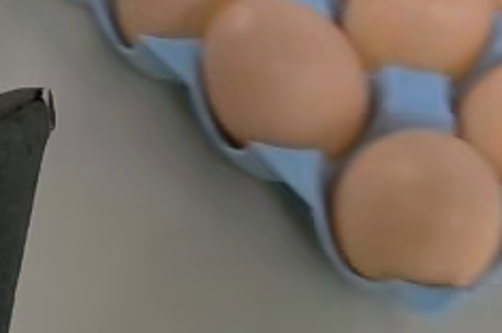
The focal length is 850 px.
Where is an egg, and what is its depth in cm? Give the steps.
Location: (421, 210)
Endpoints: (413, 280), (427, 132)
Size in the image = sqrt((427 - 413)^2 + (280 - 132)^2) = 149 px
True size: about 3.6 cm
Depth = focal length * true size / size in the image = 850 * 3.6 / 149 = 20.5 cm
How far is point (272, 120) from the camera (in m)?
0.222
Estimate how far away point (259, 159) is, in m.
0.223
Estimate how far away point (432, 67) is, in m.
0.254
